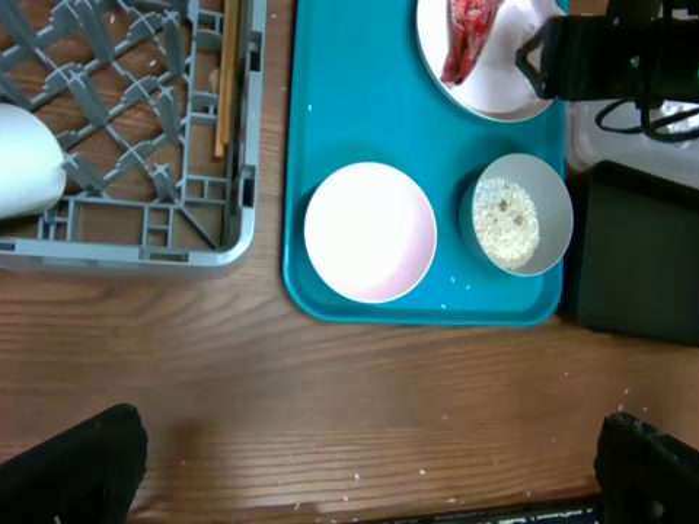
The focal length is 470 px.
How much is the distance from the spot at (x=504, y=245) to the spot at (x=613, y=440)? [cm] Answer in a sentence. The distance separating the spot at (x=504, y=245) and the spot at (x=613, y=440) is roughly 41.0 centimeters.
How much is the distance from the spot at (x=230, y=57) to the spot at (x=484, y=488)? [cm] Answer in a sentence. The distance separating the spot at (x=230, y=57) and the spot at (x=484, y=488) is roughly 47.7 centimeters.
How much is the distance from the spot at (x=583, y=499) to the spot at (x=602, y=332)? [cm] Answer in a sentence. The distance separating the spot at (x=583, y=499) and the spot at (x=602, y=332) is roughly 18.7 centimeters.
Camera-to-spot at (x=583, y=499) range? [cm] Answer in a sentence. The z-distance from the camera to the spot at (x=583, y=499) is 50.8 centimeters.
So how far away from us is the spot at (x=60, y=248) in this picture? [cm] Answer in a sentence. From where the picture was taken, the spot at (x=60, y=248) is about 28.7 centimeters away.
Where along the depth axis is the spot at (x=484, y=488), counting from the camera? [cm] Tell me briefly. The spot at (x=484, y=488) sits 47.9 centimeters from the camera.
